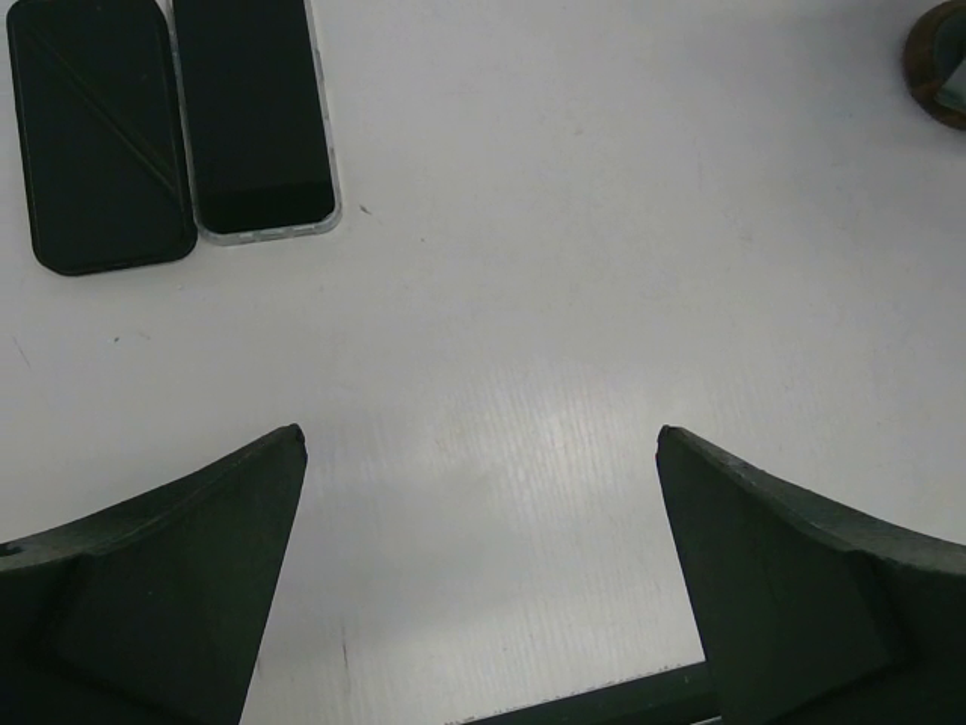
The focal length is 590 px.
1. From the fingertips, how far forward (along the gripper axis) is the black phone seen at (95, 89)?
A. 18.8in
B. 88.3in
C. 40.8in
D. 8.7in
D.
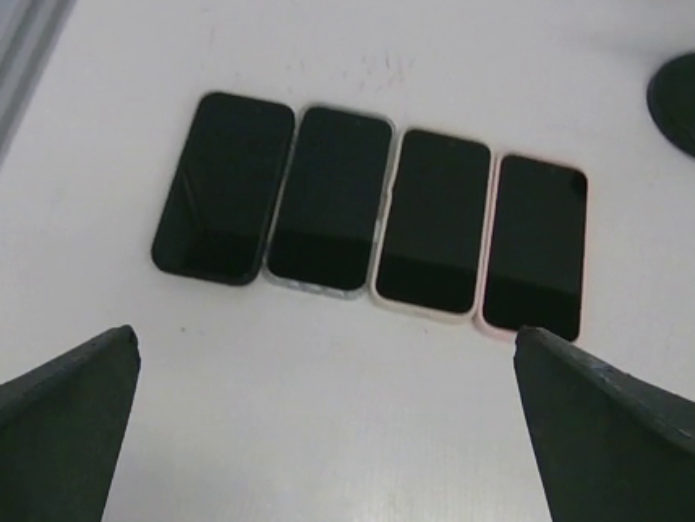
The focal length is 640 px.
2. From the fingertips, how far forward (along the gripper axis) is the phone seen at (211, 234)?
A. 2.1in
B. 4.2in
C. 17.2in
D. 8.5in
D.
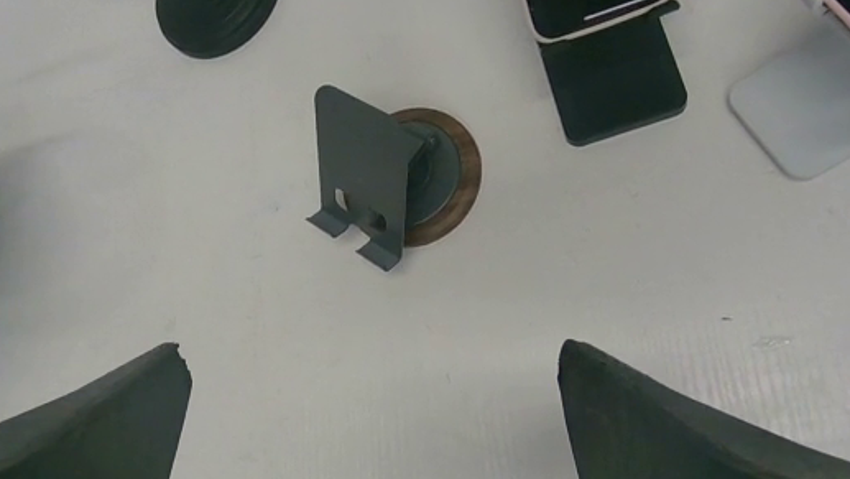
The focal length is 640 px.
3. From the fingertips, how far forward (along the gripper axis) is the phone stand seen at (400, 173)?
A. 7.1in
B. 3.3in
A.
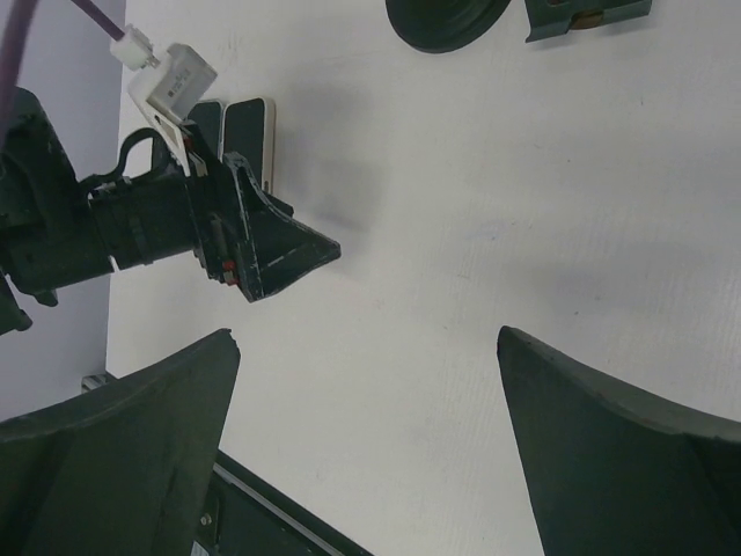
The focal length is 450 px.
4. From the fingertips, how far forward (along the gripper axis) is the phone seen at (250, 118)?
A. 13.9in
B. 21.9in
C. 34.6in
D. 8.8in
A.
